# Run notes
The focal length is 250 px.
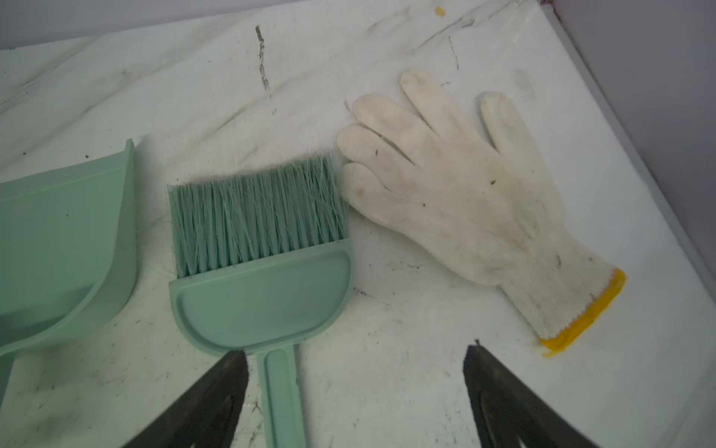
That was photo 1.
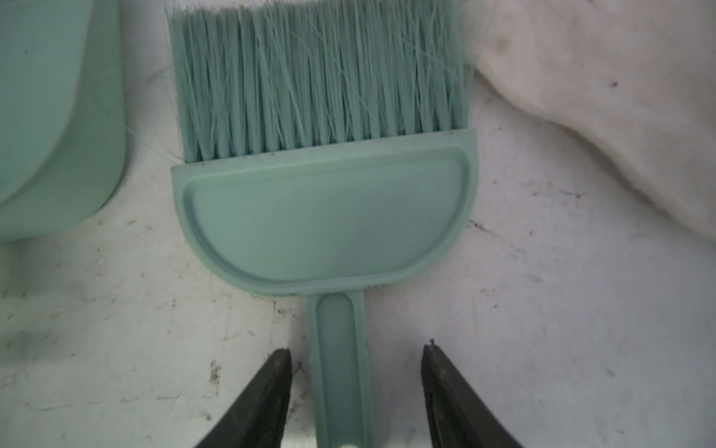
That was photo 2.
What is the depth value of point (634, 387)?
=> approximately 93 mm
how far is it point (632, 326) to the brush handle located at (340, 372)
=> approximately 111 mm
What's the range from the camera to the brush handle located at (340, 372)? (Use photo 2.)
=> approximately 95 mm
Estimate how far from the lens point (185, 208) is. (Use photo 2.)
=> approximately 99 mm
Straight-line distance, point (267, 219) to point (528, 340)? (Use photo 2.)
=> approximately 110 mm
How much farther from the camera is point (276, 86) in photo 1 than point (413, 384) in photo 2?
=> 120 mm
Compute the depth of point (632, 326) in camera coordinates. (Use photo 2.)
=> approximately 95 mm
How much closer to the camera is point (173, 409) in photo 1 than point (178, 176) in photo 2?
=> 33 mm
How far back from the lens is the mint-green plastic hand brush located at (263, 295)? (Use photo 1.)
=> approximately 168 mm
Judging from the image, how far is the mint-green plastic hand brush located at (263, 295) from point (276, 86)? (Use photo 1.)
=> approximately 162 mm
